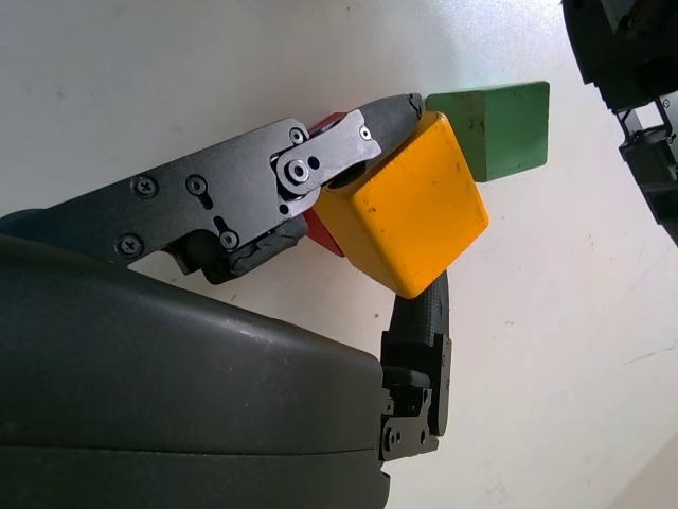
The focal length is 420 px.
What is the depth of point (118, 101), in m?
0.166
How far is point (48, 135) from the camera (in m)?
0.159
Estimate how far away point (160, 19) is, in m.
0.167
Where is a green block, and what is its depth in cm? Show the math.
Pixel: (500, 122)
Edges: (486, 88), (497, 177)
Size in the image = sqrt((497 - 486)**2 + (177 - 88)**2) = 90 px
Real size ~ 4.5 cm
Distance from the camera = focal length * real size / size in the image = 420 * 4.5 / 90 = 21.0 cm
